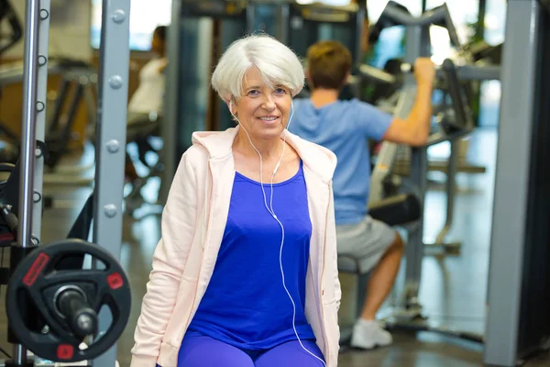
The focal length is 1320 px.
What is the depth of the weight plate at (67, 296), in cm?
242.6
